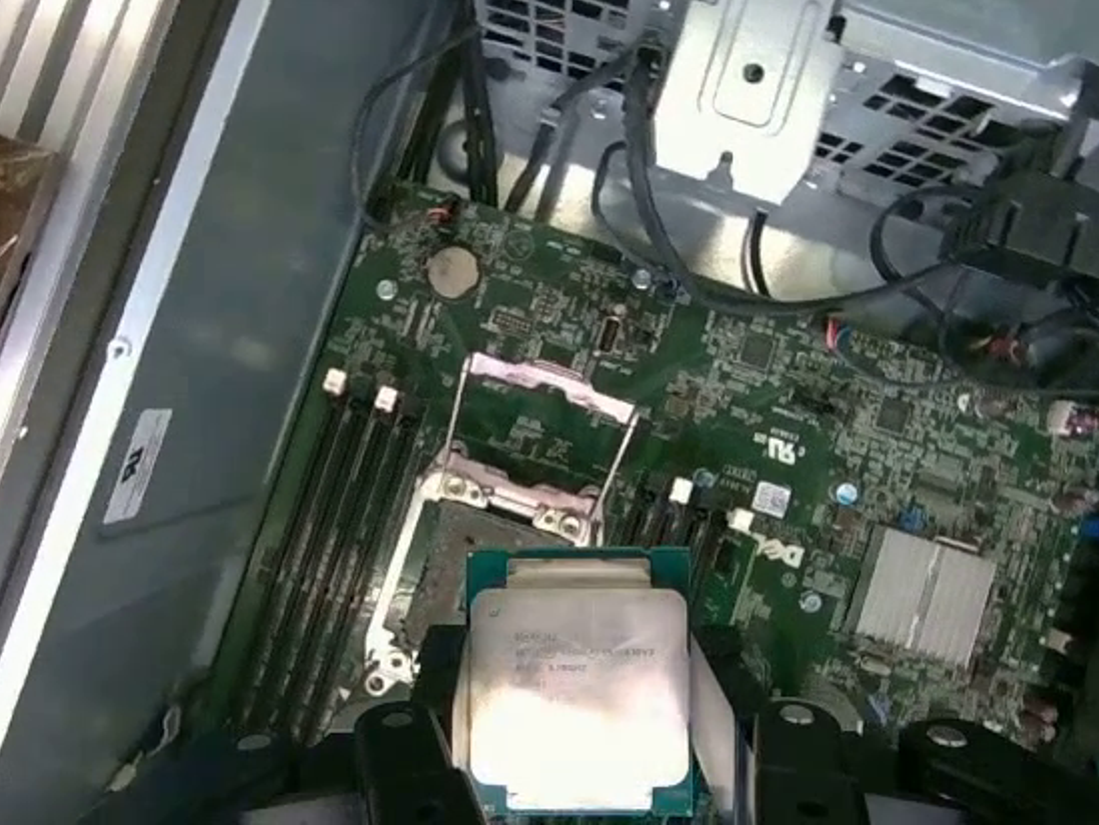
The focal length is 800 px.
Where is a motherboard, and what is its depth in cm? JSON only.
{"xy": [881, 535], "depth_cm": 29.7}
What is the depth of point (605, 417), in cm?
31.0
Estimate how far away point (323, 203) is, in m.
0.268
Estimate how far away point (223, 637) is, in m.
0.307
